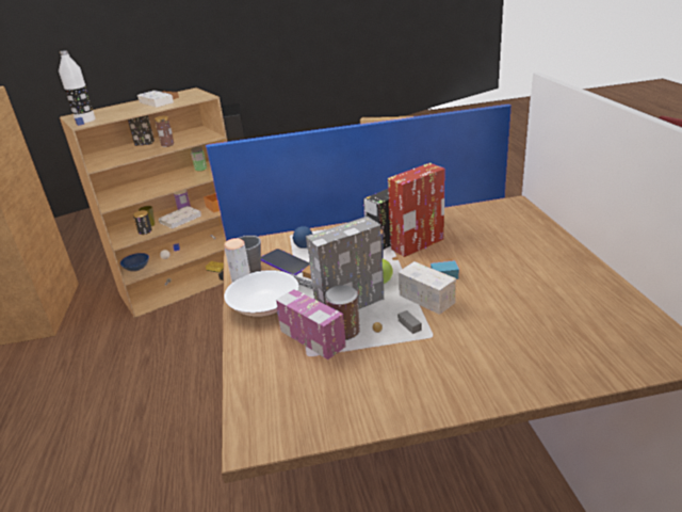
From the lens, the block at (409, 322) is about 1.28 m away.
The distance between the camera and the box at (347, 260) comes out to 1.30 m.
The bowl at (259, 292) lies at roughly 1.47 m from the camera.
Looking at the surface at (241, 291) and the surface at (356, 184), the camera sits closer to the surface at (241, 291).
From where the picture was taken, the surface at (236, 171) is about 1.84 m away.
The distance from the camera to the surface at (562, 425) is 1.87 m.
